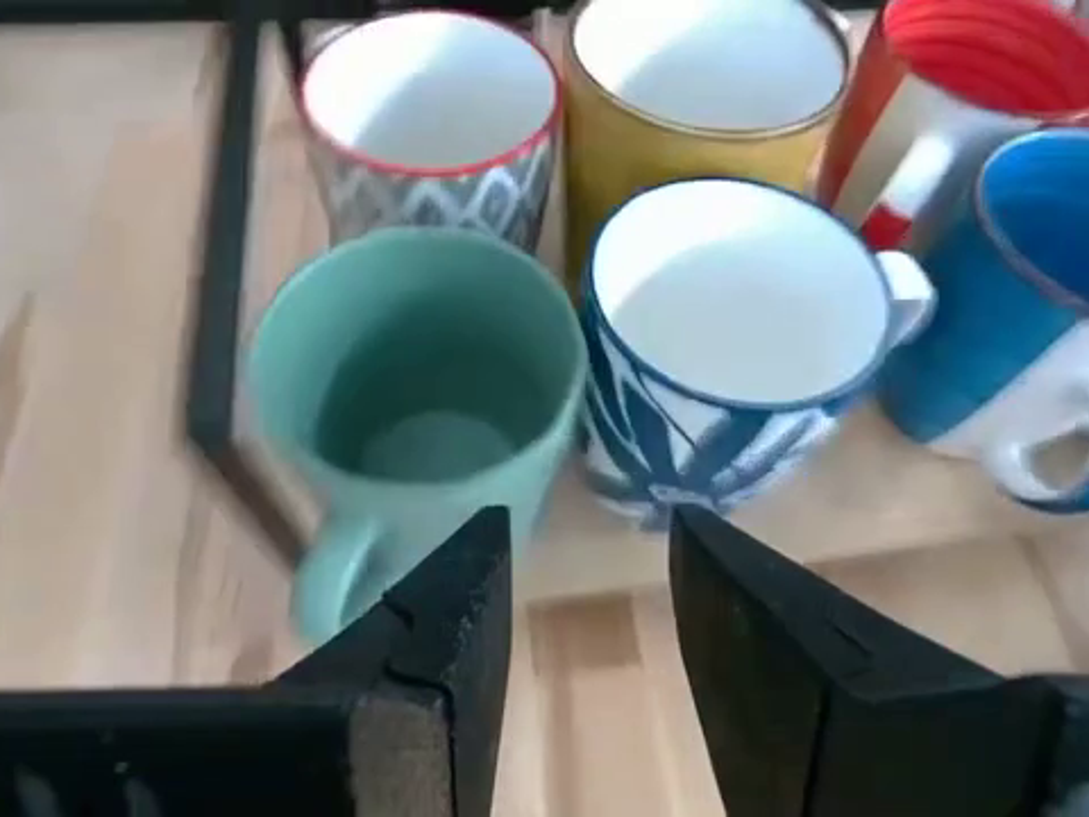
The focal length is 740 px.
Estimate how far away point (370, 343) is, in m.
0.23
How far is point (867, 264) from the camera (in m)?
0.20
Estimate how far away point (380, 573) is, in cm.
19.6
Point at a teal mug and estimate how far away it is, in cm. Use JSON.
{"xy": [418, 361], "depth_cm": 25.1}
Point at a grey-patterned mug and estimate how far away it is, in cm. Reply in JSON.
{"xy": [429, 87], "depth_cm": 26.2}
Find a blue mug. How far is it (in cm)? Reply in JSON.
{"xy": [1081, 259], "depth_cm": 26.2}
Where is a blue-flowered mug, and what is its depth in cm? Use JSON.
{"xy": [736, 382], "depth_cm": 18.9}
